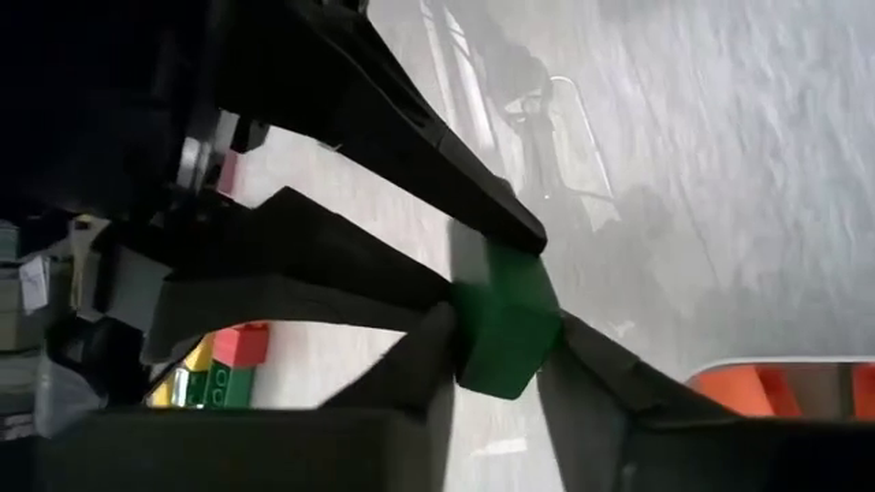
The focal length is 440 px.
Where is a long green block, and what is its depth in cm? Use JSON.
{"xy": [506, 302], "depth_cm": 8.5}
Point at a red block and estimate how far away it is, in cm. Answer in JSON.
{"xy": [241, 340], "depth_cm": 35.6}
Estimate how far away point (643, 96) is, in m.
0.24
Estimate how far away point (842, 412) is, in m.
0.17
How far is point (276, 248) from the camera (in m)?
0.11
